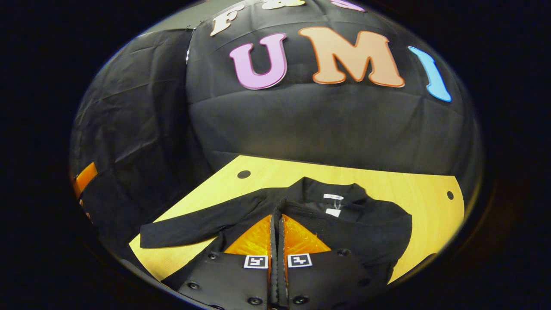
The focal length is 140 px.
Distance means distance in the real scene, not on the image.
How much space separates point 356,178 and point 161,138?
102.7 centimetres

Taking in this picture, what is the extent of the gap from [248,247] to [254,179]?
456mm

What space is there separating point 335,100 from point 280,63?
28.3 centimetres

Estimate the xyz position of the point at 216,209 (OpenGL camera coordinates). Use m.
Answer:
(-0.166, -0.138, -0.381)

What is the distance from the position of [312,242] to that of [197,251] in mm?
321

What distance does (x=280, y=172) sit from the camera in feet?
1.806

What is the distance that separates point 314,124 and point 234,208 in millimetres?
453

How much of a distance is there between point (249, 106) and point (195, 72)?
52.7 centimetres

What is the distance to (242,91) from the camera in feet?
1.884

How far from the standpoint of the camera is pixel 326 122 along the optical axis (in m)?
0.499

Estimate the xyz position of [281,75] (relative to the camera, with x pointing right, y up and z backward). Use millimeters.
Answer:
(34, 428, -464)

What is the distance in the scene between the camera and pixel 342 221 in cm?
28.2

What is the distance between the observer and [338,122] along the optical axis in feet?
1.566

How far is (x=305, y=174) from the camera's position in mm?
513

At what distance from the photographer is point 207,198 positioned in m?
0.460

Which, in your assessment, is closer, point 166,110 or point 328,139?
point 328,139

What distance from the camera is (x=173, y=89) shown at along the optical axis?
0.606m

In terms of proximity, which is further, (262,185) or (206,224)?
(262,185)

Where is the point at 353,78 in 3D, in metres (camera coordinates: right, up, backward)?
(0.287, 0.365, -0.347)

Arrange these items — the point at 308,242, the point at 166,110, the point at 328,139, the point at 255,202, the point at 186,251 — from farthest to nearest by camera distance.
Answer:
1. the point at 166,110
2. the point at 328,139
3. the point at 255,202
4. the point at 186,251
5. the point at 308,242

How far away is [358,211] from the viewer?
296 millimetres

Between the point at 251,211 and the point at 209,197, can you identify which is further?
the point at 209,197

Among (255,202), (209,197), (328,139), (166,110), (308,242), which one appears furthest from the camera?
(166,110)
